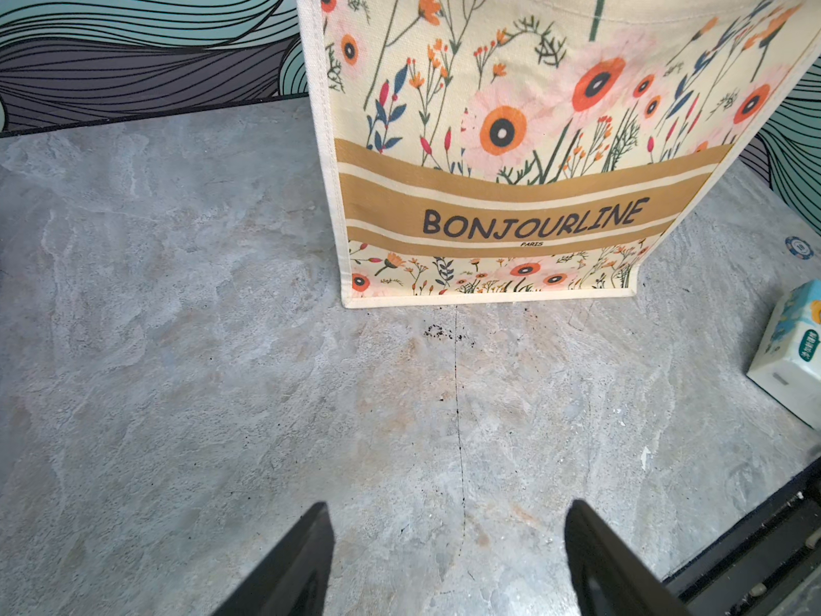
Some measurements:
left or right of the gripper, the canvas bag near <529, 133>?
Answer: Right.
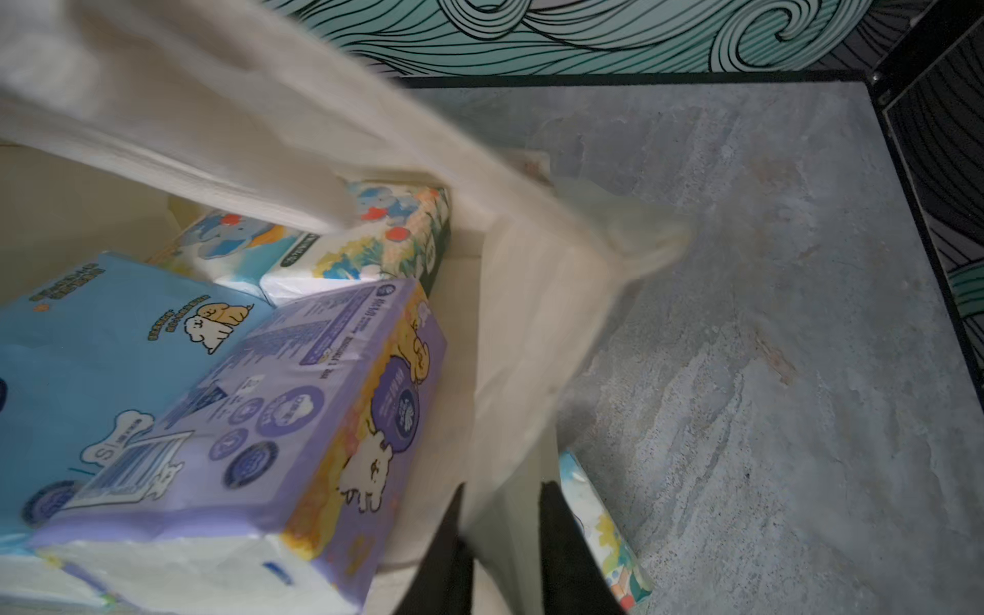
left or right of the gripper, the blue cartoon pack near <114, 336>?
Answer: Left.
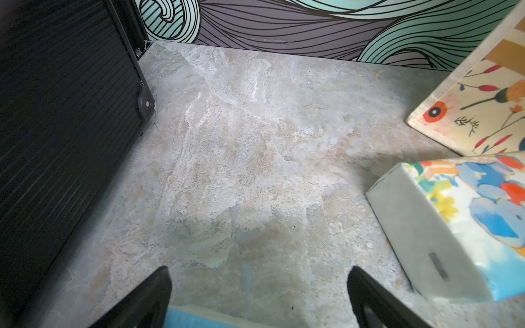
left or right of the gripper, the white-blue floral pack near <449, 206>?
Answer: Right.
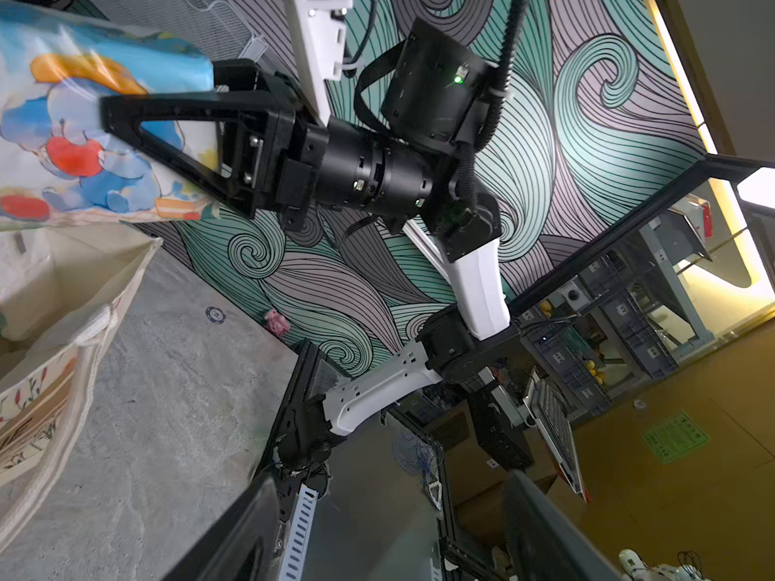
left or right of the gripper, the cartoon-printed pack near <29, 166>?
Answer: Left.
